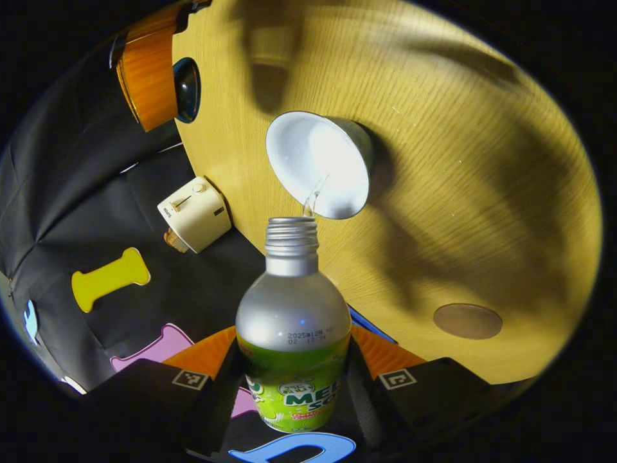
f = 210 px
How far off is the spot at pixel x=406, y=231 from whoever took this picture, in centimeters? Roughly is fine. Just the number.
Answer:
16
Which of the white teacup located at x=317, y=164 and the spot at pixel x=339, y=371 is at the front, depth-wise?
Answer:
spot at pixel x=339, y=371
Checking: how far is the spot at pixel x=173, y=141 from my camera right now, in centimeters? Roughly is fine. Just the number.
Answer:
51
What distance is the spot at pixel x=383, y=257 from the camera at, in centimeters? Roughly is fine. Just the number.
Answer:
20
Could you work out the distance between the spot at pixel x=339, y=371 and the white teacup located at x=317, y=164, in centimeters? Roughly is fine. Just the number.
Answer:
14
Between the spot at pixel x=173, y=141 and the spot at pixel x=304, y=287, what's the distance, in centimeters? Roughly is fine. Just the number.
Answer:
70
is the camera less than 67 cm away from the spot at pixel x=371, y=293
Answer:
Yes
